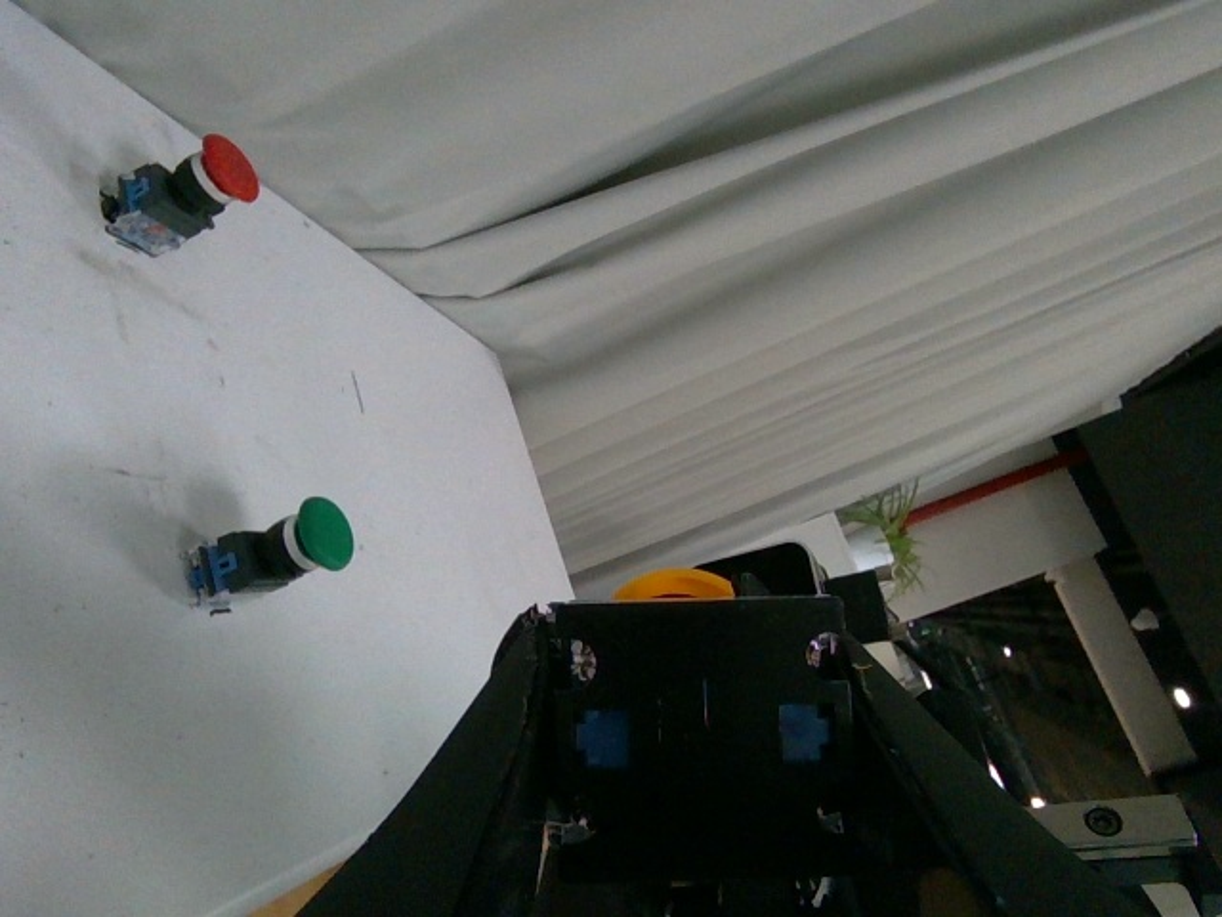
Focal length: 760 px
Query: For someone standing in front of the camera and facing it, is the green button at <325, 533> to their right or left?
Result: right
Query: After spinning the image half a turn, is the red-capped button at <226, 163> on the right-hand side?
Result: yes
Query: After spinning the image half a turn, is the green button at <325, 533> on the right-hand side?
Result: yes
